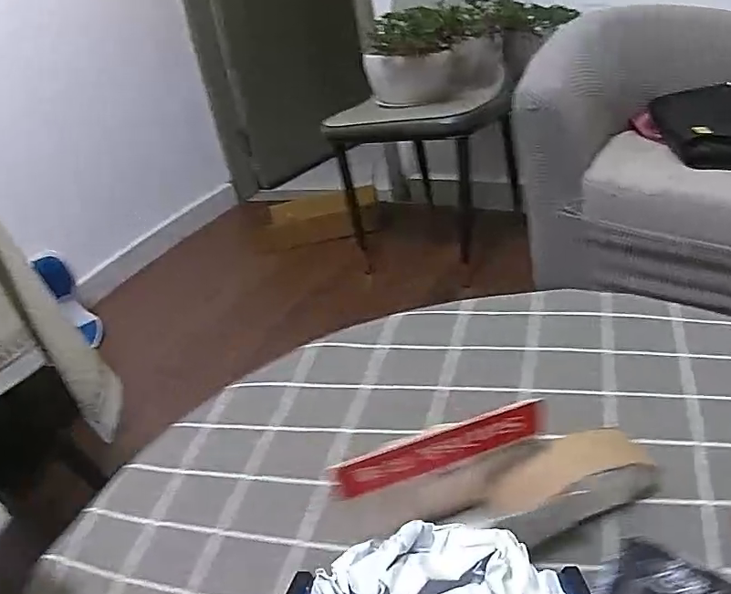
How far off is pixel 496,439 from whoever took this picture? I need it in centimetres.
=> Estimated at 18.4 centimetres.
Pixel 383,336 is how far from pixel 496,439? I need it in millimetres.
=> The distance is about 143 millimetres.
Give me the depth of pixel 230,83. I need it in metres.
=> About 2.278 metres.
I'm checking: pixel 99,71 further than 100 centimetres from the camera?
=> Yes.
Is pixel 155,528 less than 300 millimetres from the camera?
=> Yes.
